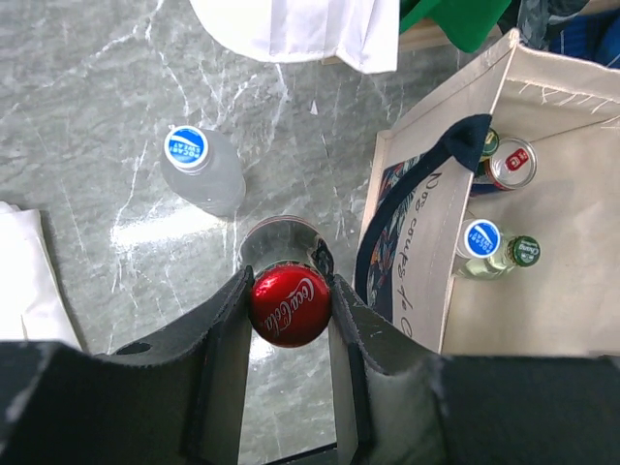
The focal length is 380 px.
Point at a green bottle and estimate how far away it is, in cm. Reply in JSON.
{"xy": [519, 251], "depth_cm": 32.9}
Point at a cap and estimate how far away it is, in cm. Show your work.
Location: (186, 145)
Endpoints: (186, 126), (186, 171)
Apparent size = 171 - 126 = 45 px
Physical size ~ 3.1 cm
Depth = focal length * physical size / apparent size = 380 * 3.1 / 45 = 26.2 cm
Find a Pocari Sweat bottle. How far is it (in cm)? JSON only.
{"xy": [201, 164], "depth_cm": 26.7}
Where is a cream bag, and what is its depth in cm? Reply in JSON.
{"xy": [556, 307], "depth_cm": 33.6}
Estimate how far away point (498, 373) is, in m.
0.03
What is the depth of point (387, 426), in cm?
3.0
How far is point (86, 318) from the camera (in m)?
0.45
